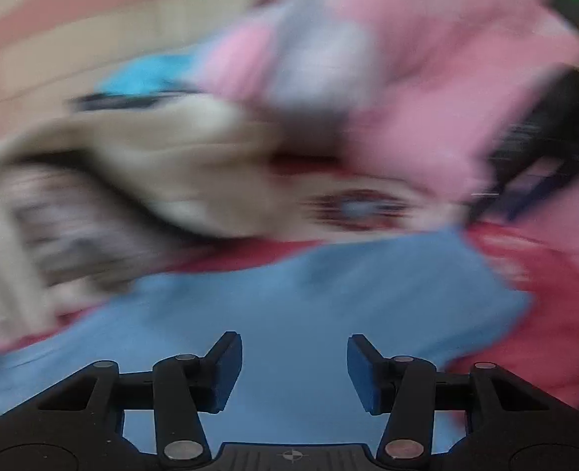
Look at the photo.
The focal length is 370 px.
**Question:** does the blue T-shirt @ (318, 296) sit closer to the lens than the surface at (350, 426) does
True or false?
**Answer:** false

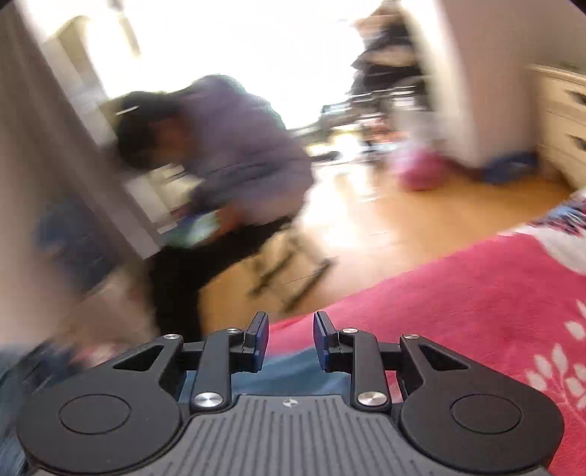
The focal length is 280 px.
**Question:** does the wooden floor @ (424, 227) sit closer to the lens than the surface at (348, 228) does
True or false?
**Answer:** true

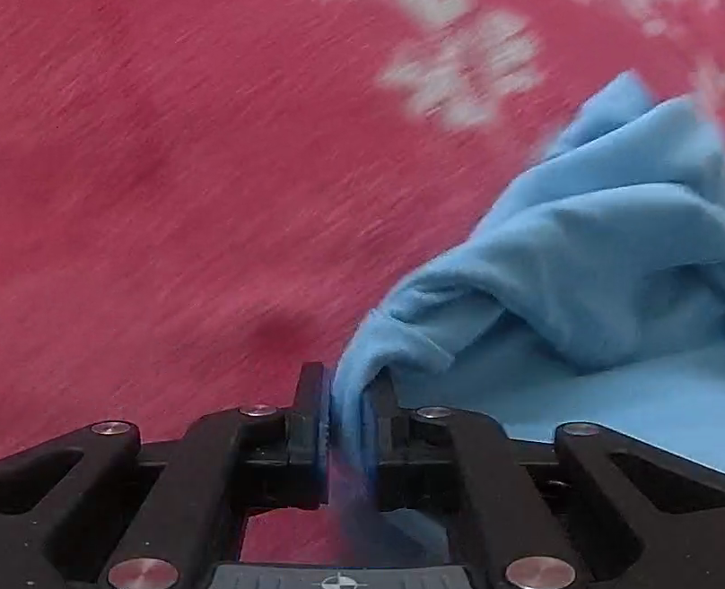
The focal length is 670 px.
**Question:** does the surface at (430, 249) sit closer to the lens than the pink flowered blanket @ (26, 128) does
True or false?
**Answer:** false

